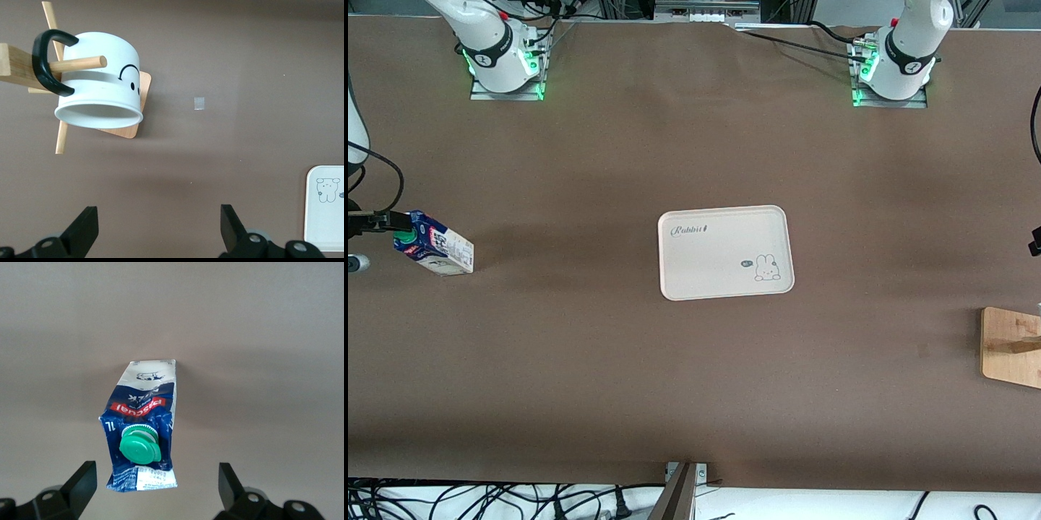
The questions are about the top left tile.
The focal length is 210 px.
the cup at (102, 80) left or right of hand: left
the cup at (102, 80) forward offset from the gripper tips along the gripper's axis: 5.3 cm
